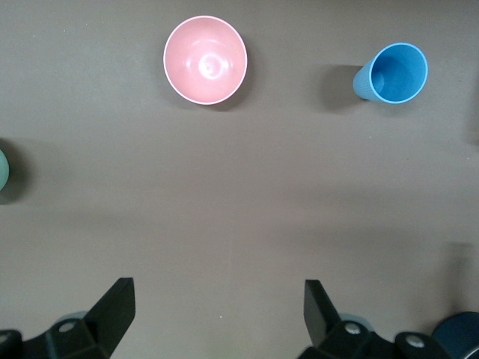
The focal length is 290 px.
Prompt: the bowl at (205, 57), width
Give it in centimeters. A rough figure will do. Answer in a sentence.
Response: To fit around the bowl at (205, 57), the fingers should spread 13 centimeters.

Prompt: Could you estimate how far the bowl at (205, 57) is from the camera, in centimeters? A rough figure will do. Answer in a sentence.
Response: The bowl at (205, 57) appears at a camera distance of 50 centimeters.

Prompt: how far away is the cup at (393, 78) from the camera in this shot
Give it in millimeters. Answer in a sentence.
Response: Along the camera's viewing axis, the cup at (393, 78) is 482 millimeters out.

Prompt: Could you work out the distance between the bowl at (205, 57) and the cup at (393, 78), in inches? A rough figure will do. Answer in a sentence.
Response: The straight-line distance between the bowl at (205, 57) and the cup at (393, 78) is 13 inches.

